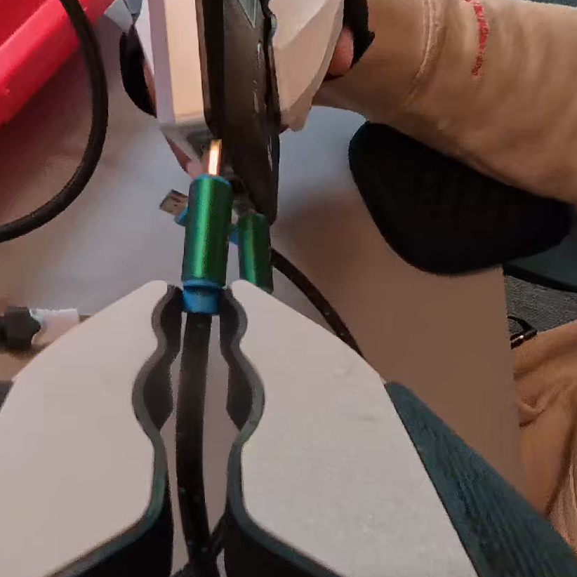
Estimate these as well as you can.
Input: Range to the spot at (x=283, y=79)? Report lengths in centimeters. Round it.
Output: ~18 cm
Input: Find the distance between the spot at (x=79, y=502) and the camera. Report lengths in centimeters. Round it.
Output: ~7 cm
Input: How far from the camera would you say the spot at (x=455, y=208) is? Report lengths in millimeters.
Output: ~404 mm
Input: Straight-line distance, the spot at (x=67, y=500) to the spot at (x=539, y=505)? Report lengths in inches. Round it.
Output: ~14 in
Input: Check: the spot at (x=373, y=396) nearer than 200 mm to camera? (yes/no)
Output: Yes
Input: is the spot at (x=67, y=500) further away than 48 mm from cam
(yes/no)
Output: Yes
